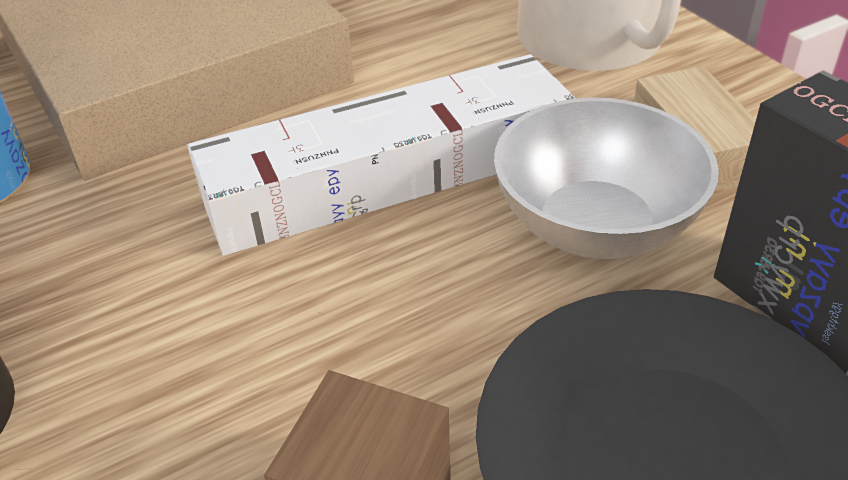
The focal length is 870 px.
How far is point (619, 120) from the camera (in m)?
0.435
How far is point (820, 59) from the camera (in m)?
1.738
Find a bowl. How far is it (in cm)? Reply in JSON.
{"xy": [604, 175], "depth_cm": 44.0}
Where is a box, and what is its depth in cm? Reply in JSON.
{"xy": [363, 152], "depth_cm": 41.2}
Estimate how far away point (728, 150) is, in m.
0.421
